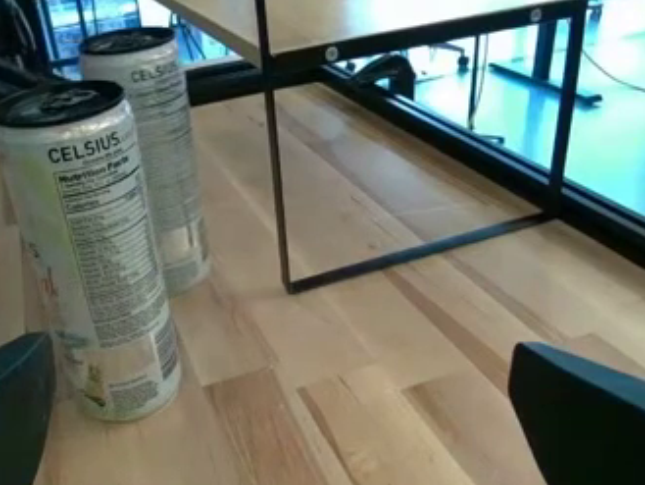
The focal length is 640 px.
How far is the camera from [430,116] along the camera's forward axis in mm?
611

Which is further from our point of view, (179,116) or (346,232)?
(346,232)

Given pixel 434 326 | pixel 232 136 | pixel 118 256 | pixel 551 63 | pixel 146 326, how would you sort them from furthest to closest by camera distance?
1. pixel 551 63
2. pixel 232 136
3. pixel 434 326
4. pixel 146 326
5. pixel 118 256

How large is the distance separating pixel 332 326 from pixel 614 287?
16.7 cm

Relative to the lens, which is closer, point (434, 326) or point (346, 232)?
point (434, 326)

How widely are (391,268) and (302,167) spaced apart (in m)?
0.173

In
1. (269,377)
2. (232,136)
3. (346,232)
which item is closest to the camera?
(269,377)

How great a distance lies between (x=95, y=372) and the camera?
0.292 m

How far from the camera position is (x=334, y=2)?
1.383 ft

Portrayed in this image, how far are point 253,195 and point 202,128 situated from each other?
18.1cm

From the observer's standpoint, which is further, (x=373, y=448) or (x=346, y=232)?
(x=346, y=232)

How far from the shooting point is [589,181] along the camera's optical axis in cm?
249.5

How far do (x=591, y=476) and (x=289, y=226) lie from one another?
38.2cm

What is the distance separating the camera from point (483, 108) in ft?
10.568

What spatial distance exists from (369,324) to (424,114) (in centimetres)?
30.7

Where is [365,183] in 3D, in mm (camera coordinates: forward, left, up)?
(528, -33, 47)

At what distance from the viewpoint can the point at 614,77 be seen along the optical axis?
135.87 inches

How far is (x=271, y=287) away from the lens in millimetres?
406

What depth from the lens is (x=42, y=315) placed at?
0.383 meters

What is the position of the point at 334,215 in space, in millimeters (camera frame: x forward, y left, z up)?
(486, -7, 20)

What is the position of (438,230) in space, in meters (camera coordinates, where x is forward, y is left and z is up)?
(0.461, -0.079, 0.008)

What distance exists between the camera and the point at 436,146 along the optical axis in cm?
58.5
